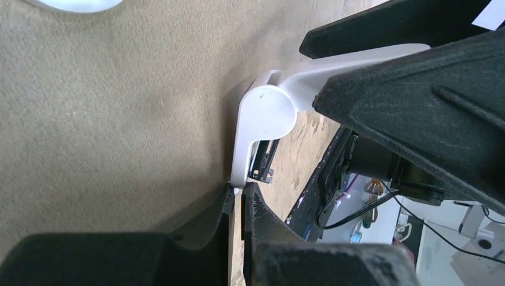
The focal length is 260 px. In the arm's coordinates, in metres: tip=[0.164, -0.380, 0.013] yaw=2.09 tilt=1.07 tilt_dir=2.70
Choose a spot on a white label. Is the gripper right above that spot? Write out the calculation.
White label: at (489, 19)
Spot straight below the gripper: (229, 184)
Error right in the image ≈ 0.073 m
Error up in the image ≈ 0.091 m
Image right, in the arm's axes = (cos(yaw), sin(yaw)) = (cos(2.09), sin(2.09)) = (-0.496, 0.868)
Image up, in the arm's axes = (-sin(yaw), cos(yaw)) = (-0.868, -0.496)
Move = error right · image right + error up · image up = 0.073 · (-0.496, 0.868) + 0.091 · (-0.868, -0.496) = (-0.115, 0.018) m
Goal = tip + move = (0.164, -0.380) + (-0.115, 0.018) = (0.049, -0.362) m
Distance to move = √((-0.115)² + 0.018²) = 0.116 m
Lined up (within 0.02 m)? 0.116 ≥ 0.02, so no
